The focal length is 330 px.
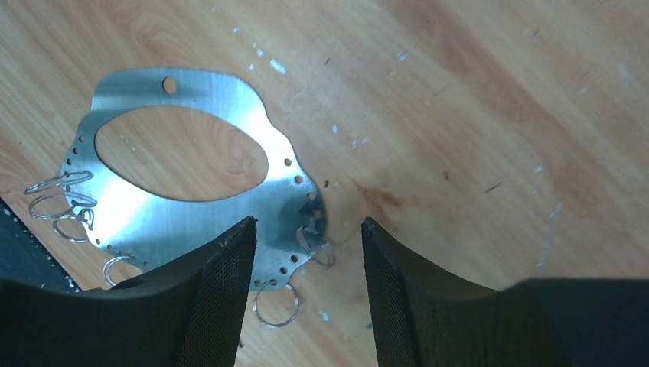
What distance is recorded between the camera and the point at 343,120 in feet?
0.478

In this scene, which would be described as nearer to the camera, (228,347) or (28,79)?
(228,347)

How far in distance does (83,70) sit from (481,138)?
21.1 cm

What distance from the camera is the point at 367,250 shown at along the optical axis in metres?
0.132

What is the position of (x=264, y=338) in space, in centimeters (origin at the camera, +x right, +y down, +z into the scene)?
(-3.3, 9.0, 18.8)

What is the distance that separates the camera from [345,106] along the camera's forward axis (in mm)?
144

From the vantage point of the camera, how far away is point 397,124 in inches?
5.48

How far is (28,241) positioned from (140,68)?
0.167 meters

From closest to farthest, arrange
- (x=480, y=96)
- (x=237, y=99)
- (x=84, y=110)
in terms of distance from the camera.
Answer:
(x=480, y=96) < (x=237, y=99) < (x=84, y=110)

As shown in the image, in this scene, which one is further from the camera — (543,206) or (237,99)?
(237,99)

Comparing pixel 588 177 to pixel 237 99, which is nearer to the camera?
pixel 588 177

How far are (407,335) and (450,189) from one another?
81 millimetres

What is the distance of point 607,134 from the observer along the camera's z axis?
0.118 metres

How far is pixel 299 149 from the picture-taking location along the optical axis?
0.155 metres

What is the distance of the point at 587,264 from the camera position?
129 mm

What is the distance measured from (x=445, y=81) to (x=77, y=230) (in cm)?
23.8

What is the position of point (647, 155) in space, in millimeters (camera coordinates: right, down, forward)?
(116, -9, 116)

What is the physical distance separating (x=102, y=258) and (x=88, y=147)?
0.240 ft

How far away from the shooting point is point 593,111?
0.386 feet

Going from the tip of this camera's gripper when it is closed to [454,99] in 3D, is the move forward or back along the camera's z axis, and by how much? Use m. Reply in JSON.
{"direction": "back", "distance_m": 0.019}

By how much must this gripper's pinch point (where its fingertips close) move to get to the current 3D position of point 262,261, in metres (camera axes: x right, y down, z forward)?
(-0.025, 0.023, 0.026)

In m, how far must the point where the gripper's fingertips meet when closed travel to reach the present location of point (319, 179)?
0.022

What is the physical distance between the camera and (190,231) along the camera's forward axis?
0.186 meters

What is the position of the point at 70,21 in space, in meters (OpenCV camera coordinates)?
(-0.137, -0.088, 0.179)

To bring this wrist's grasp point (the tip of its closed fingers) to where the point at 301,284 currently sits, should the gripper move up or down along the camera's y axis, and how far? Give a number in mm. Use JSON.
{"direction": "down", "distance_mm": 34}

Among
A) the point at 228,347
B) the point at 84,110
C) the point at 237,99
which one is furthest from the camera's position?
the point at 84,110

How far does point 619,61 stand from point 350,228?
117 mm
